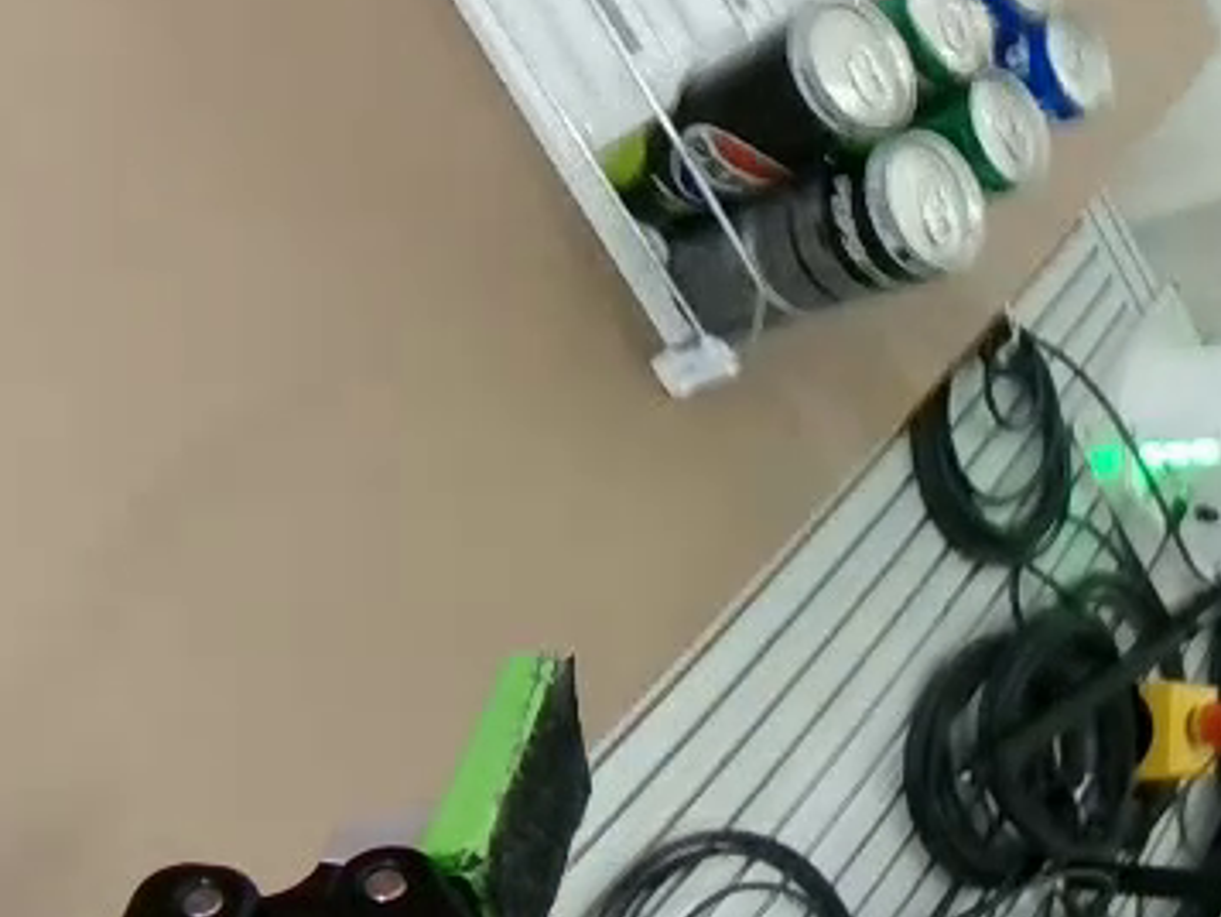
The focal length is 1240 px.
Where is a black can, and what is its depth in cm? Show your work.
Location: (822, 83)
Edges: (726, 60), (796, 177)
Apparent span = sqrt((796 - 726)^2 + (177 - 60)^2) = 136 px
Real span: about 5.1 cm
Depth = focal length * real span / apparent span = 1240 * 5.1 / 136 = 46.5 cm
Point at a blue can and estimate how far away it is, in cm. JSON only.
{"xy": [1058, 59], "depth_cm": 54.1}
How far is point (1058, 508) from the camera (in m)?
0.903
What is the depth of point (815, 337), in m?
0.604
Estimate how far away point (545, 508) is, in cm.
48.6
